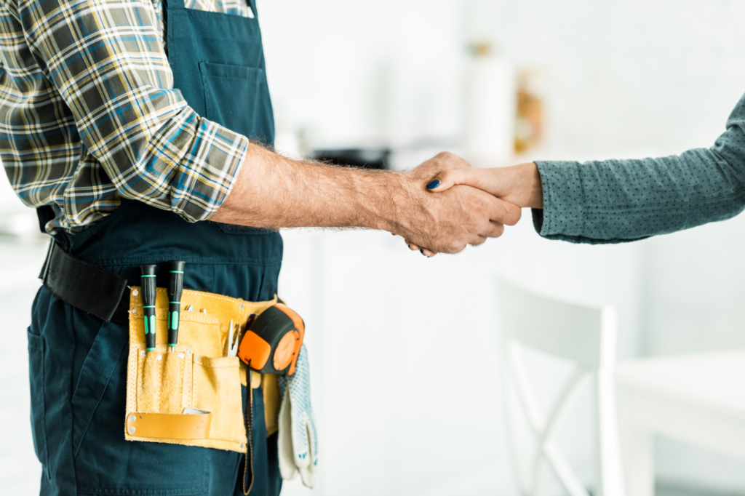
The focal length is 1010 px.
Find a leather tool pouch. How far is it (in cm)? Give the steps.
Location: (191, 374)
Opposite edges: (191, 291), (193, 444)
Size in pixels = sqrt((193 - 191)**2 + (444 - 291)**2) = 153 px
Real size ~ 17.3 cm
Distance = focal length * real size / size in pixels = 1010 * 17.3 / 153 = 114.2 cm
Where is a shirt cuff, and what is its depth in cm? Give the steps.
Location: (560, 198)
Opposite edges: (560, 161), (560, 234)
Size in pixels = 234 - 161 = 73 px
Real size ~ 9.2 cm
Distance = focal length * real size / size in pixels = 1010 * 9.2 / 73 = 127.3 cm
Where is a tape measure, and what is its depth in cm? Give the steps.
Location: (273, 341)
Opposite edges: (256, 371), (290, 310)
Size in pixels = sqrt((290 - 256)**2 + (371 - 310)**2) = 70 px
Real size ~ 8.3 cm
Distance = focal length * real size / size in pixels = 1010 * 8.3 / 70 = 119.8 cm
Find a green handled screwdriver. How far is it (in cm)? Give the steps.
Location: (174, 299)
Opposite edges: (172, 347), (177, 260)
Size in pixels = sqrt((177 - 172)**2 + (347 - 260)**2) = 87 px
Real size ~ 9.7 cm
Distance = focal length * real size / size in pixels = 1010 * 9.7 / 87 = 112.6 cm
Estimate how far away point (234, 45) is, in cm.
119.3
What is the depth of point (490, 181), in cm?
132.7
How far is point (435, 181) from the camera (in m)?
1.259
